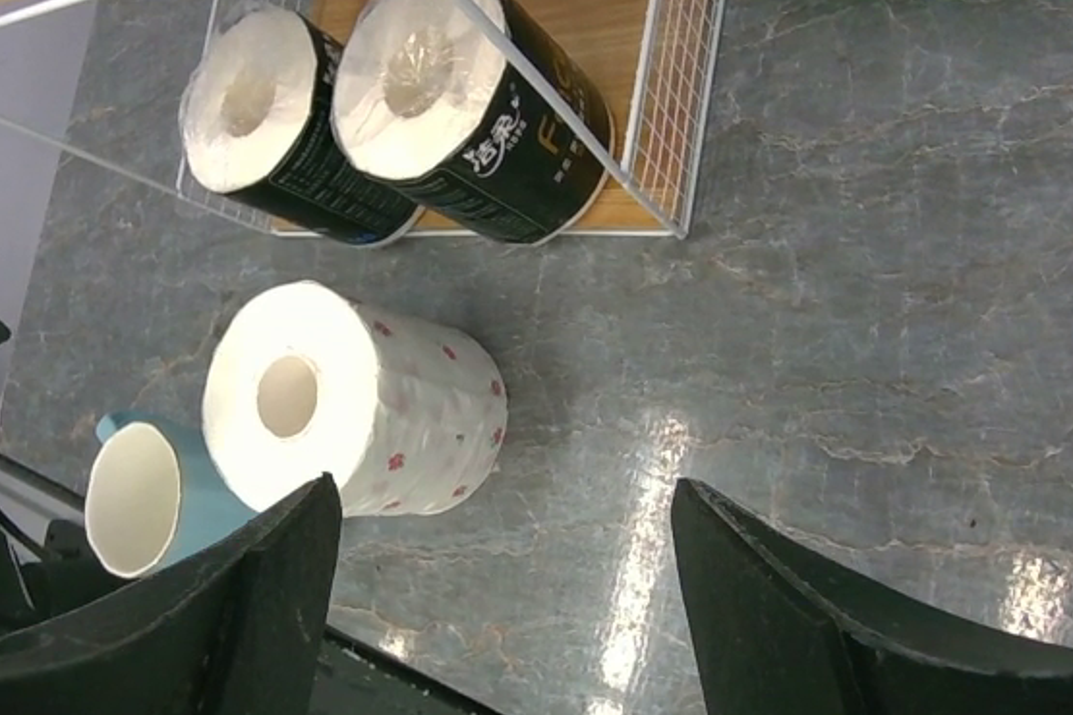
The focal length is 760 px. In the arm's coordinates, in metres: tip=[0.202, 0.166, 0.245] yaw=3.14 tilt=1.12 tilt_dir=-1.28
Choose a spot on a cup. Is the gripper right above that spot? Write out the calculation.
Cup: pixel (159, 503)
Where the gripper would land: (769, 511)
Gap right in the image ≈ -0.324 m
Gap up in the image ≈ 0.008 m
Image right, in the arm's axes = (cos(yaw), sin(yaw)) = (cos(3.14), sin(3.14)) = (-1.000, 0.002)
Image up, in the arm's axes = (-sin(yaw), cos(yaw)) = (-0.002, -1.000)
Move = gap right * image right + gap up * image up = -0.324 * (-1.000, 0.002) + 0.008 * (-0.002, -1.000) = (0.324, -0.009) m
New position = tip + move = (0.202, 0.166) + (0.324, -0.009) = (0.526, 0.157) m
Length of the move = sqrt(0.324^2 + (-0.009)^2) = 0.324 m
Lined up (within 0.02 m)? 0.324 >= 0.02, so no
